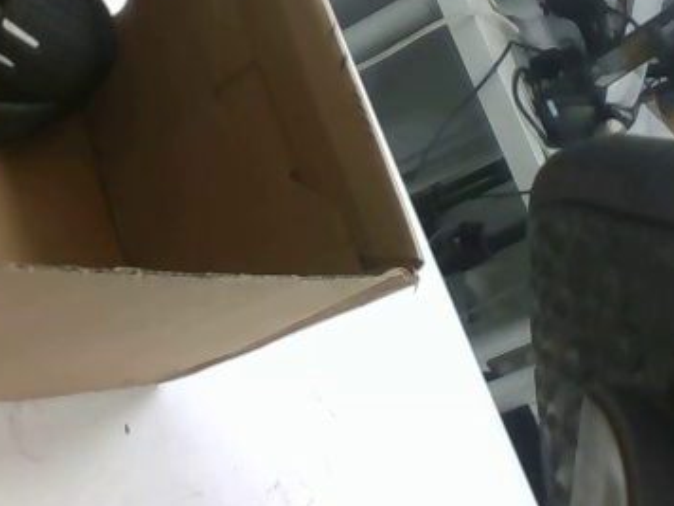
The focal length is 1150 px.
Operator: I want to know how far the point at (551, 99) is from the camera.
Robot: Approximately 1.674 metres.
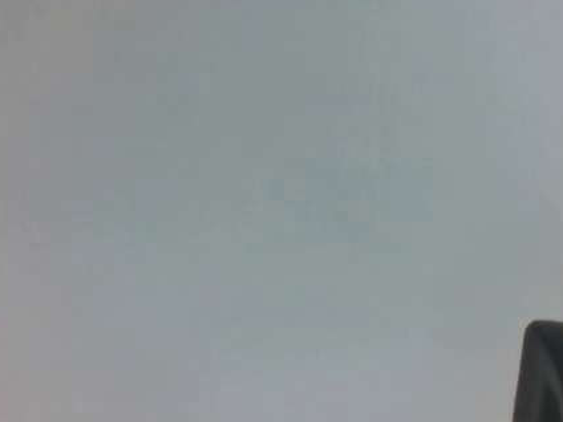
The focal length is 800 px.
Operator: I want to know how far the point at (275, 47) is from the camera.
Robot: Approximately 0.711 metres.
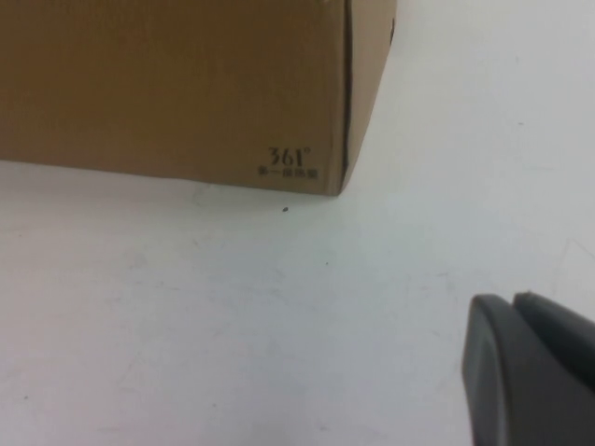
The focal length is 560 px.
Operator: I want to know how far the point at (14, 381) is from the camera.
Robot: Approximately 0.253 metres.
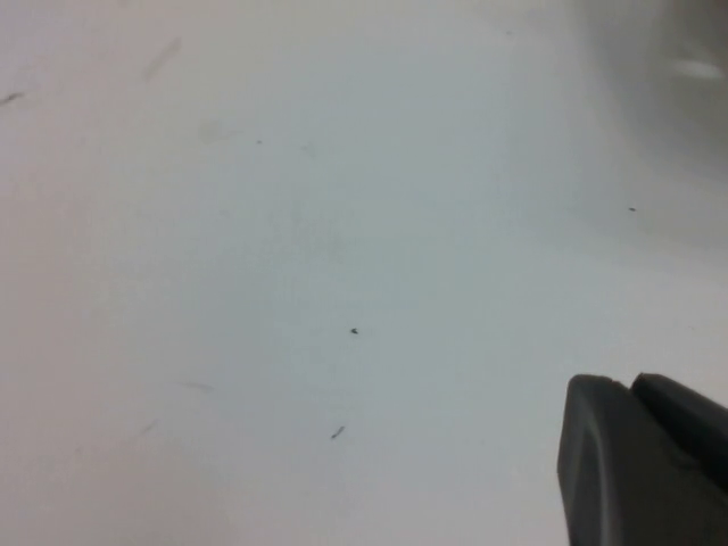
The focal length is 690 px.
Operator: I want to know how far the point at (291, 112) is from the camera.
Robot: Approximately 0.410 metres.
